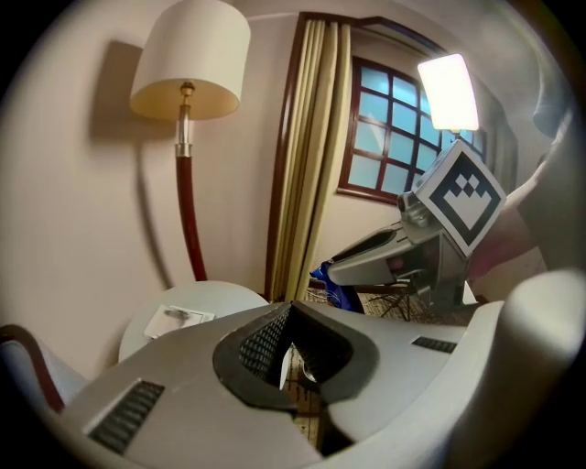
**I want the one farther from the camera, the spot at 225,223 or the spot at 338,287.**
spot at 225,223

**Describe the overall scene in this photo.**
This is a wide-angle indoor view with gripper jaws in the foreground and another gripper-like device with a black-and-white marker on the right. Behind them are a small round white table, a lamp, and pale walls. A long curtain hangs near a window with a dark wooden grid frame.

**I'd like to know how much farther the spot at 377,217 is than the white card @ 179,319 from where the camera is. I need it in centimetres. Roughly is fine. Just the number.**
69

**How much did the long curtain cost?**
Can't tell from the photo

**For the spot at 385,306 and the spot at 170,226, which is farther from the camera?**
spot at 385,306

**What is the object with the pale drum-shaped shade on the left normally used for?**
Lighting a room

